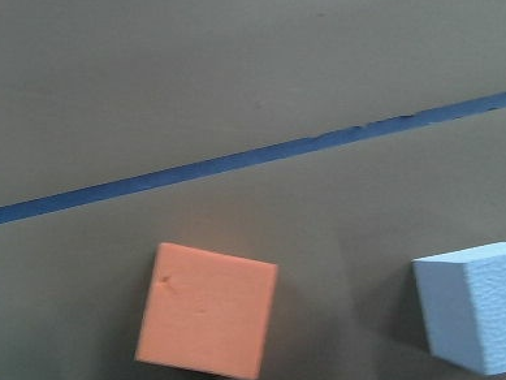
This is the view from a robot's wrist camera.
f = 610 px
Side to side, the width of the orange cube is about 6.4 cm.
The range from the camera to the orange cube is 31.5 cm.
